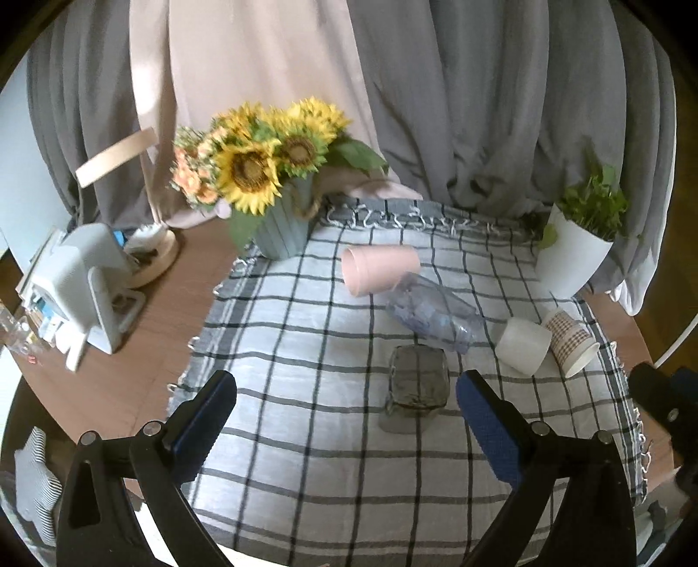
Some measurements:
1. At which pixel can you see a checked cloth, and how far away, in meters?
(306, 436), 0.263 meters
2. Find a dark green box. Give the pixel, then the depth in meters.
not in frame
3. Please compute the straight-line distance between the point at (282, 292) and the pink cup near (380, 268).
approx. 0.159 meters
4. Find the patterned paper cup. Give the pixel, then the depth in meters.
(572, 343), 0.270 meters
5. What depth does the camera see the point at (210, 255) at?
approx. 0.500 meters
